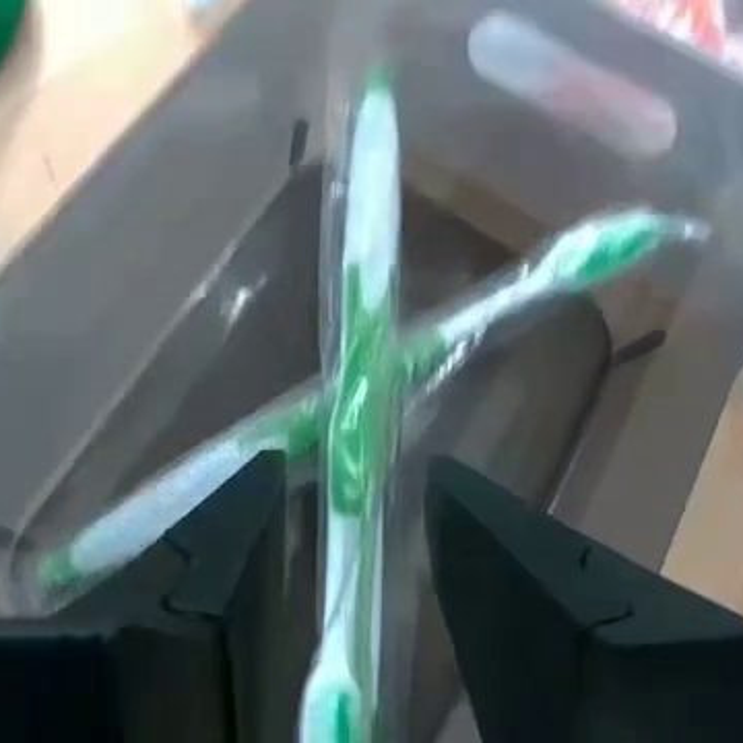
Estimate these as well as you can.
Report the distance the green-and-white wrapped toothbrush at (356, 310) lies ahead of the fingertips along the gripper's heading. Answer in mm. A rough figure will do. Roughly 64 mm ahead of the tips.
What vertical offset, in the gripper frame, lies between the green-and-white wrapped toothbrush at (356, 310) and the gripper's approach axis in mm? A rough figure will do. A correction of 14 mm up.
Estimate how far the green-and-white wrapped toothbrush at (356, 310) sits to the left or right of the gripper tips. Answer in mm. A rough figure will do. Roughly 5 mm right for the green-and-white wrapped toothbrush at (356, 310).
